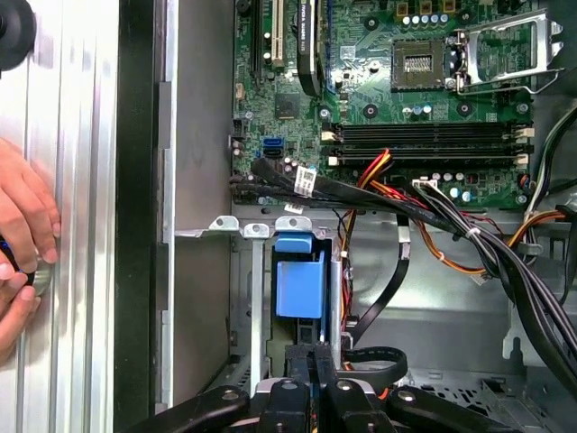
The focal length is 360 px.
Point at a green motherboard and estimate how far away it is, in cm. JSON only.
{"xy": [367, 99], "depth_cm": 30.0}
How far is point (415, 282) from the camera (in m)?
0.311
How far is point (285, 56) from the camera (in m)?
0.304
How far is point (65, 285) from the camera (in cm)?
36.8
